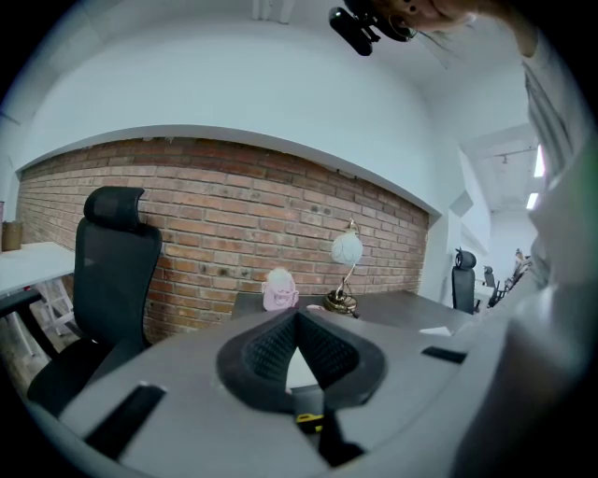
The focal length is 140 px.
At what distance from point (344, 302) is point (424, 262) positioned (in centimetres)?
99.8

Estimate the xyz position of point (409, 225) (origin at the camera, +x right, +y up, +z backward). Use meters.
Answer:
(0.850, 0.100, -0.903)

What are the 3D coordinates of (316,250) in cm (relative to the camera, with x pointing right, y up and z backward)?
(9.3, -6.0, -69.1)

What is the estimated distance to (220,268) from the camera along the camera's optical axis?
1.864ft

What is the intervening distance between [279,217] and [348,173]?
0.46m

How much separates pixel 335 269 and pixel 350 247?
24.5cm

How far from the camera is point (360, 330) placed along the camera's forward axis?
0.06 meters

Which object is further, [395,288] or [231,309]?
[395,288]

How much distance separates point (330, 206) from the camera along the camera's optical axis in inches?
27.71

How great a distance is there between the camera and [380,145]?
62.9 cm

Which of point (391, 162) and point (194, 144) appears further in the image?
point (391, 162)

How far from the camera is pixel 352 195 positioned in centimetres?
74.0

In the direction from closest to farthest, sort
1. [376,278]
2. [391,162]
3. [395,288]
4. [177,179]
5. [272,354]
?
[272,354], [177,179], [391,162], [376,278], [395,288]

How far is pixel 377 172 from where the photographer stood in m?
0.62

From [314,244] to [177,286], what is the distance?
68.3 centimetres

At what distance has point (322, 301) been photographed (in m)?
0.64

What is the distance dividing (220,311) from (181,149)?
0.78 metres

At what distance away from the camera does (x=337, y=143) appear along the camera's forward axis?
552 mm

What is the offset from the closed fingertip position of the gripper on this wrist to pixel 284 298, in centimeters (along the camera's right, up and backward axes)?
(-5.2, -15.2, -35.0)

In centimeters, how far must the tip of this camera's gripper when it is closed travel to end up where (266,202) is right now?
56.8

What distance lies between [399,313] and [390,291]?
342 mm

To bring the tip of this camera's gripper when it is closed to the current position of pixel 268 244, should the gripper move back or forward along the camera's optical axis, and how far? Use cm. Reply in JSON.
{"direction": "forward", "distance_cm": 51.5}

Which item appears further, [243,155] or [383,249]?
[383,249]

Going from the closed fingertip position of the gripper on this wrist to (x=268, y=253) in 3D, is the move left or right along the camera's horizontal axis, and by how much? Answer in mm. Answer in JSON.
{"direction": "left", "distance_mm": 138}

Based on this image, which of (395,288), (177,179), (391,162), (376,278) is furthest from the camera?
(395,288)

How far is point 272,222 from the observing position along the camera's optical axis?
0.62m

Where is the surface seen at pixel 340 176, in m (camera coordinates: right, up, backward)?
(0.234, 0.337, -0.715)
